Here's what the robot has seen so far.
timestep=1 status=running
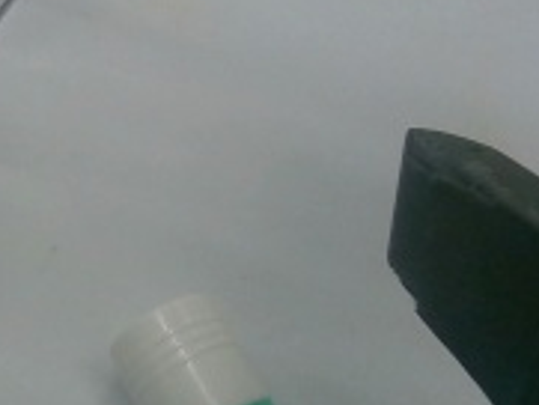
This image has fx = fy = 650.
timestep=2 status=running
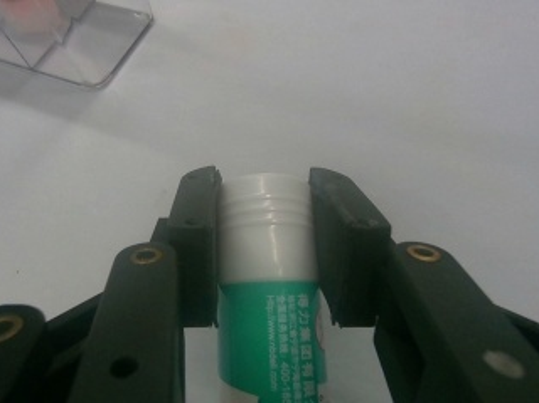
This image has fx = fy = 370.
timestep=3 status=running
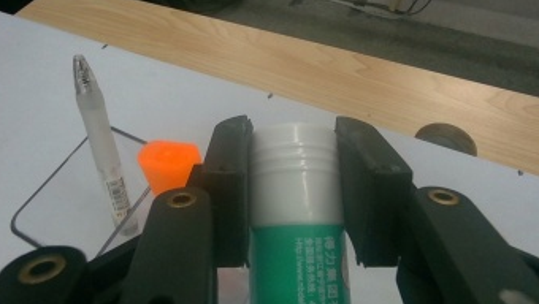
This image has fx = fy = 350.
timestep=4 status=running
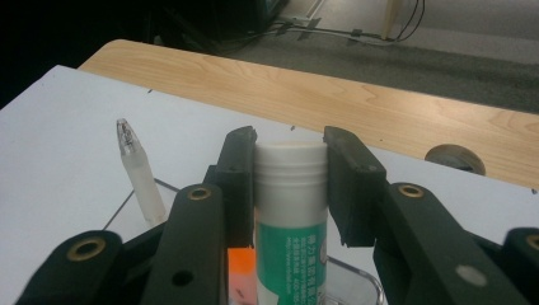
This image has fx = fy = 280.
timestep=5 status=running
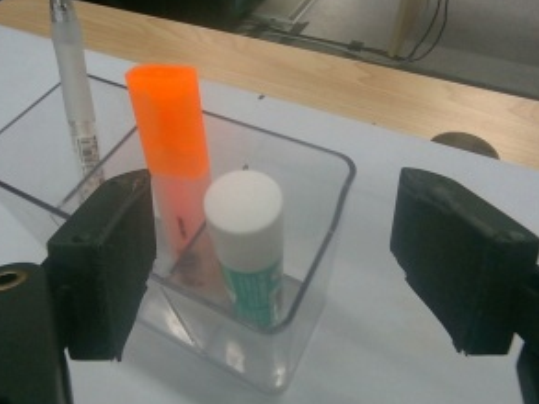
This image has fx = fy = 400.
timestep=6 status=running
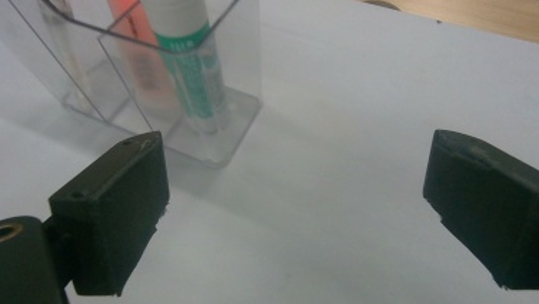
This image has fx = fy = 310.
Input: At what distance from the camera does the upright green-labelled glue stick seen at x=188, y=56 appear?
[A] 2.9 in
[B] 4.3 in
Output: B
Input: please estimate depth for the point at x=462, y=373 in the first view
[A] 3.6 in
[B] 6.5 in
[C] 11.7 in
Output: B
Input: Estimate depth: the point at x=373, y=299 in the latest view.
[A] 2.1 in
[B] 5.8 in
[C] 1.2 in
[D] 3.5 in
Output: B
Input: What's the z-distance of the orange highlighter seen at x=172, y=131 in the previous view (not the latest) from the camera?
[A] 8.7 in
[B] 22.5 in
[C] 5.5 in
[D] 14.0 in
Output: C
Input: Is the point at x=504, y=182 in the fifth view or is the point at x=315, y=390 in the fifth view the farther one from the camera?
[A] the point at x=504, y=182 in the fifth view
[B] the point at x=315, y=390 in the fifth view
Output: A
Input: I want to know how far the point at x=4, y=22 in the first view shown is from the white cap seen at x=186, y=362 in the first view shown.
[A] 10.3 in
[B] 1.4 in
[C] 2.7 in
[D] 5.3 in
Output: D
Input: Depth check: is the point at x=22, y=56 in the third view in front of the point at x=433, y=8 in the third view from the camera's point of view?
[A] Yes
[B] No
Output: A
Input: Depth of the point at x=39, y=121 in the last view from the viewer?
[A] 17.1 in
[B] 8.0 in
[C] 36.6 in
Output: B
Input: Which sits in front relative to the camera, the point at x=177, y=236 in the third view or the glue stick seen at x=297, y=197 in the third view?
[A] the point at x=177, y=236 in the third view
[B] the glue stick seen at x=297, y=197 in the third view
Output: A
